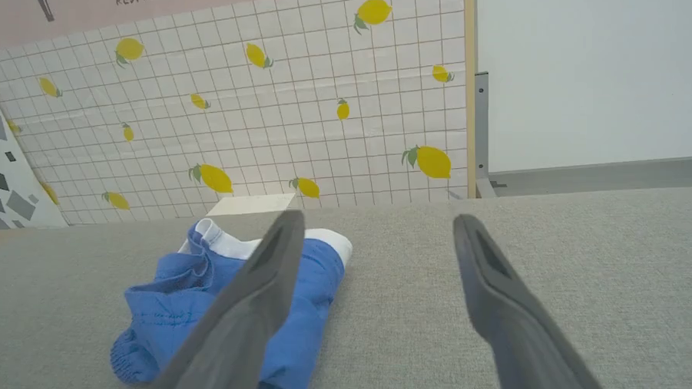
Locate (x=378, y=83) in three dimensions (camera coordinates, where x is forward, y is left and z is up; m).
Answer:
(0.847, -0.076, 0.250)

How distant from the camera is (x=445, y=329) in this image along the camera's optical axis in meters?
0.26

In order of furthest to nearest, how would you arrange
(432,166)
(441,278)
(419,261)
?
1. (432,166)
2. (419,261)
3. (441,278)

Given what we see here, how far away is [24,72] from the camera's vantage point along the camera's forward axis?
0.99 m

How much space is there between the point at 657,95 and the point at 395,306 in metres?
1.03

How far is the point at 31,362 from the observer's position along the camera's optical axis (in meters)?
0.31

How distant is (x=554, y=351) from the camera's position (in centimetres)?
6.5

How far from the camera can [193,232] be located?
1.025 feet

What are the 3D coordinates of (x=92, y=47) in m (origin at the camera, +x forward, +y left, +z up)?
(0.928, 0.609, 0.354)

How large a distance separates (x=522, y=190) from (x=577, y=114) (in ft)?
0.82

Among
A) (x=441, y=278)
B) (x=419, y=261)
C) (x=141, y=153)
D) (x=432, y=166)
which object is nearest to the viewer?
(x=441, y=278)

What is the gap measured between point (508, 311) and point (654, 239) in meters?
0.33

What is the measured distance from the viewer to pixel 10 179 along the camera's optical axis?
1.18m

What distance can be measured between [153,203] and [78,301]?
0.83m

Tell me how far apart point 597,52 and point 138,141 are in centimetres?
119.7

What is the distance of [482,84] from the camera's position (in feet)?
3.15

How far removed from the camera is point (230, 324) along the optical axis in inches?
2.93

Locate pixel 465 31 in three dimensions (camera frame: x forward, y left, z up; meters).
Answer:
(0.765, -0.250, 0.336)

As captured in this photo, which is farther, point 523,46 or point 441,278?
point 523,46

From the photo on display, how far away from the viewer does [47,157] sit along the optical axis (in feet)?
3.67

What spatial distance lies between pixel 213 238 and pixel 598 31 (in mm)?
1001

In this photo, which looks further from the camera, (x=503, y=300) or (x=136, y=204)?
(x=136, y=204)

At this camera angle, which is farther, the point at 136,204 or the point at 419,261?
the point at 136,204
